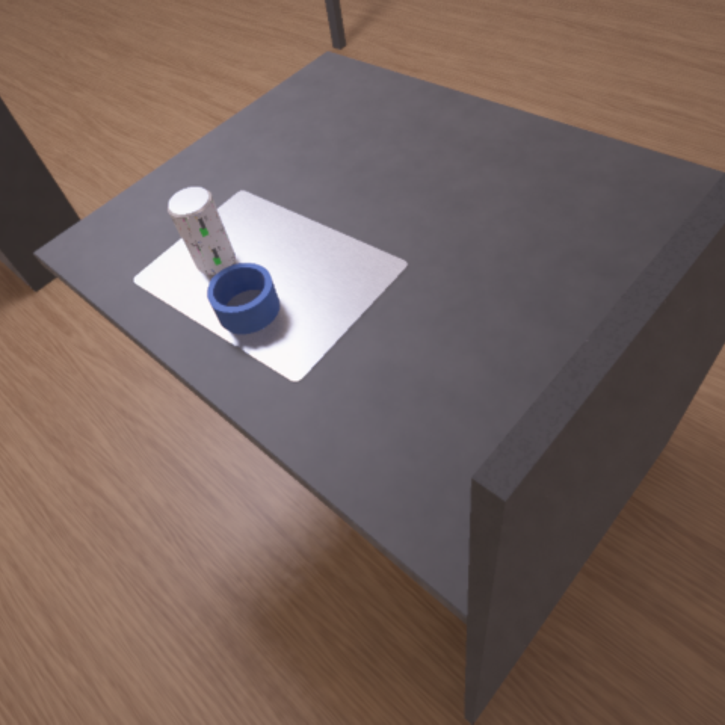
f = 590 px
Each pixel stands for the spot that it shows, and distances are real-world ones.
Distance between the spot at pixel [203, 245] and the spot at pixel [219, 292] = 7.7 cm
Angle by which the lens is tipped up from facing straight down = 37 degrees
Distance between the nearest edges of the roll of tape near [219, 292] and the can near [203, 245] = 4.5 cm
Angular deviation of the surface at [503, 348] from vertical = 90 degrees
